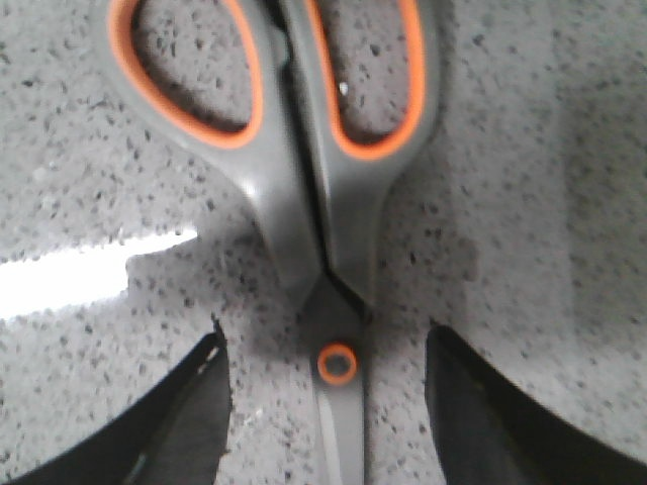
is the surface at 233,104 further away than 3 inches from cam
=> Yes
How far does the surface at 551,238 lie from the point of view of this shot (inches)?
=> Approximately 5.4 inches
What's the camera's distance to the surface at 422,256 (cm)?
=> Approximately 13.5 centimetres
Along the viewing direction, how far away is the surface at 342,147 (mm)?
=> Approximately 118 millimetres
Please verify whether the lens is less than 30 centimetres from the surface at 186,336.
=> Yes
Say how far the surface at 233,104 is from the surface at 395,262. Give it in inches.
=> Approximately 2.3 inches
